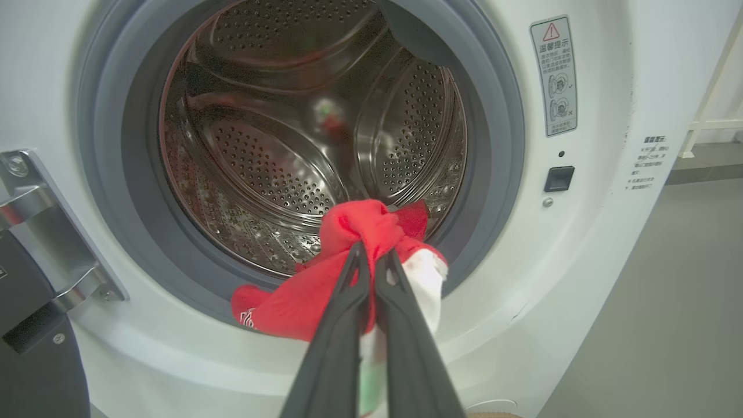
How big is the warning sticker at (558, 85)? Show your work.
Physical size ≈ 8.2 cm
Endpoints: (548, 19), (565, 131)
Size in the image = √((565 − 548)² + (131 − 19)²) = 113 px
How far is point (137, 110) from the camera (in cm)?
20.2
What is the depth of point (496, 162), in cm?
22.8
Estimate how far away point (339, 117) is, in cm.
54.7
